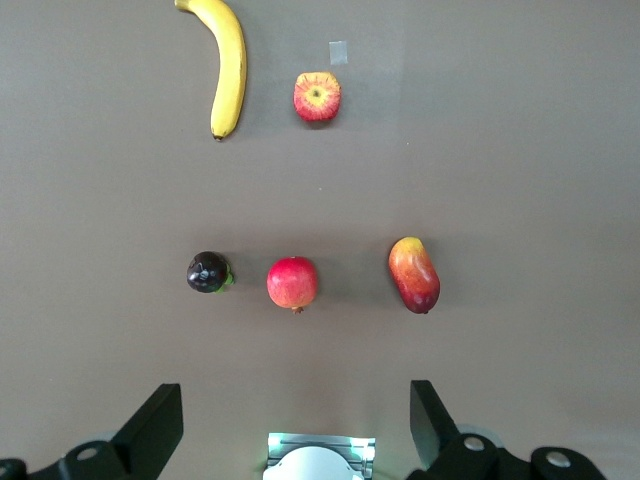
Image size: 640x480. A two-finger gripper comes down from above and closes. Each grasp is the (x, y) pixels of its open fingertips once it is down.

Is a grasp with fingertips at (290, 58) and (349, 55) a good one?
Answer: No

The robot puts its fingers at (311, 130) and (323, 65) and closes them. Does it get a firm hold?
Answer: Yes

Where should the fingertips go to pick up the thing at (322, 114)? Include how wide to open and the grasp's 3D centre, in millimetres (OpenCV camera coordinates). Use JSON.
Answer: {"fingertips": [[289, 99], [347, 99]], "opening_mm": 80, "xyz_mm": [-7, -200, 532]}

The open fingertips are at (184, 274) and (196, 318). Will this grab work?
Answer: No

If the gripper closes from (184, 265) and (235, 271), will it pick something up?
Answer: Yes

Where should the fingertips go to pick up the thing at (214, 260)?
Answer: [[190, 252], [230, 287]]

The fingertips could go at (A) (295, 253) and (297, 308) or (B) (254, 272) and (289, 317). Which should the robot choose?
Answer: A

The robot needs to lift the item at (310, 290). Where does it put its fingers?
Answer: [[263, 281], [322, 281]]

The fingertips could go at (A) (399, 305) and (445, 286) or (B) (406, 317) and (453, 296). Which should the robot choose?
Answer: A

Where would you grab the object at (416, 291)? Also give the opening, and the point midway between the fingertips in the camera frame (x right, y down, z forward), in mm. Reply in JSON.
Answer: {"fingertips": [[389, 285], [439, 264]], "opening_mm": 82, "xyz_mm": [139, 47, 590]}

